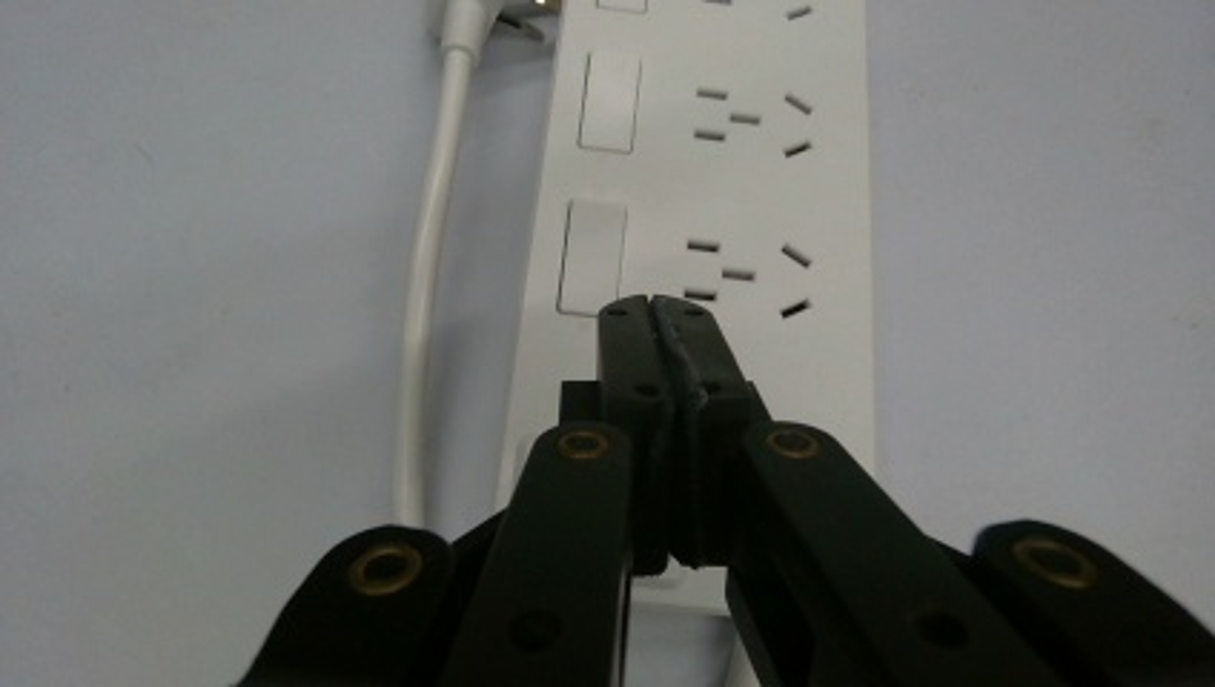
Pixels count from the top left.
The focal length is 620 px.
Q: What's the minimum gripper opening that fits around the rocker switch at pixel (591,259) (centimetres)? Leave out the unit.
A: 1.4
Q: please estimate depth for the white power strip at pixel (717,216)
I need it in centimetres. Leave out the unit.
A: 15.6
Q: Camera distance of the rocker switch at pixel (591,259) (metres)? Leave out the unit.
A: 0.151
